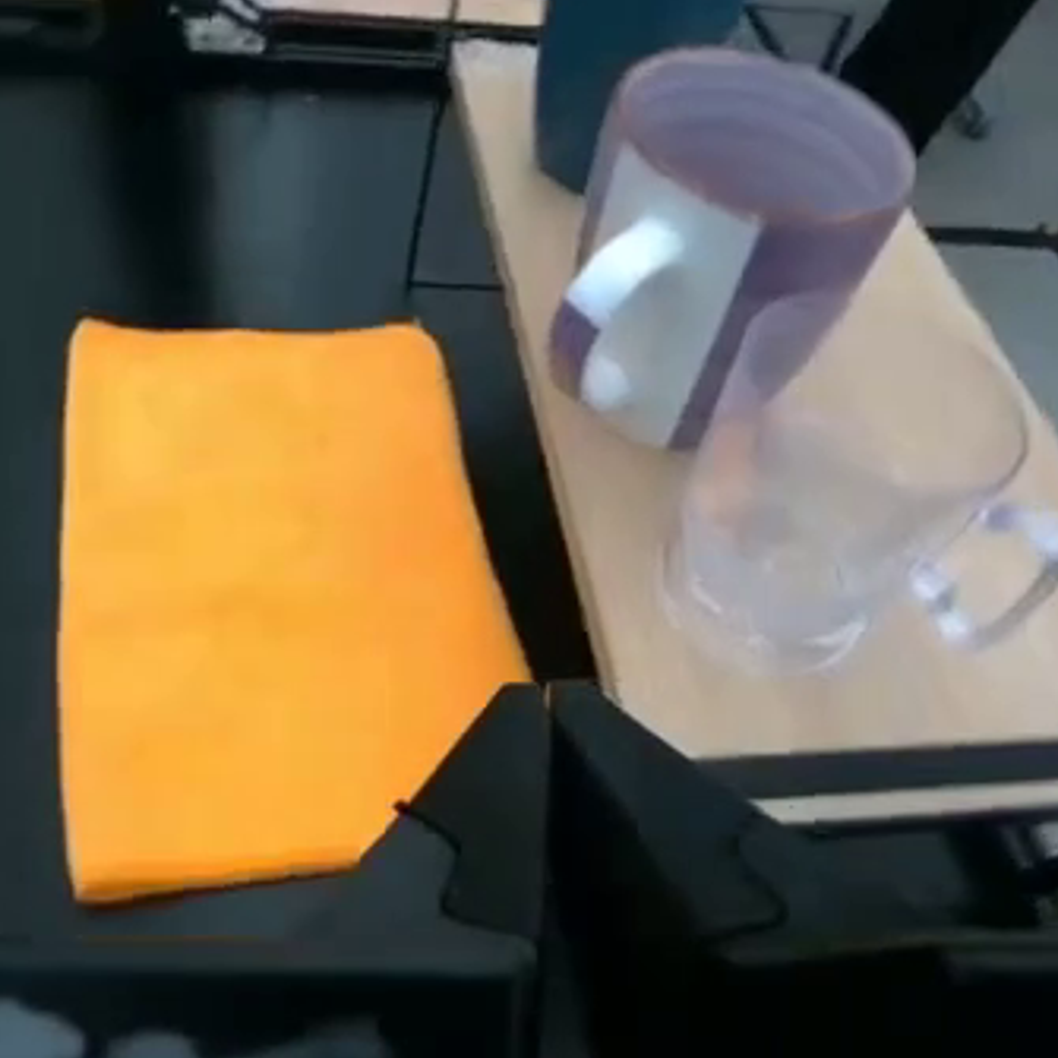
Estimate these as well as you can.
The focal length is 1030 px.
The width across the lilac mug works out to three inches.
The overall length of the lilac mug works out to five inches.
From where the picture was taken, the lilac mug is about twelve inches away.
